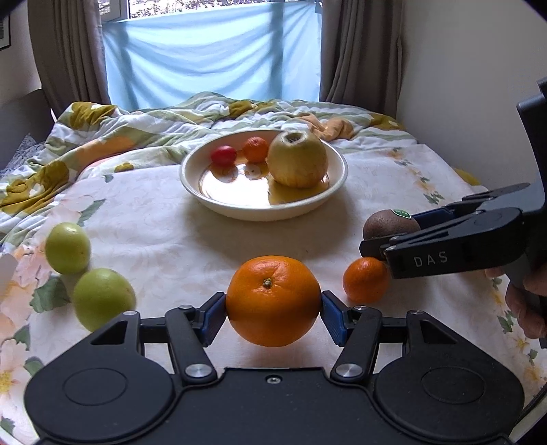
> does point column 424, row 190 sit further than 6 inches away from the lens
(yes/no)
Yes.
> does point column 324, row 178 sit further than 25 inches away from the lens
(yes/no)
No.
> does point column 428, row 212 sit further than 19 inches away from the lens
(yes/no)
No.
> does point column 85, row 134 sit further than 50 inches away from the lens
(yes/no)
No.
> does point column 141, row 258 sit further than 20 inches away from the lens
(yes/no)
No.
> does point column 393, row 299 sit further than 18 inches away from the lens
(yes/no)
No.
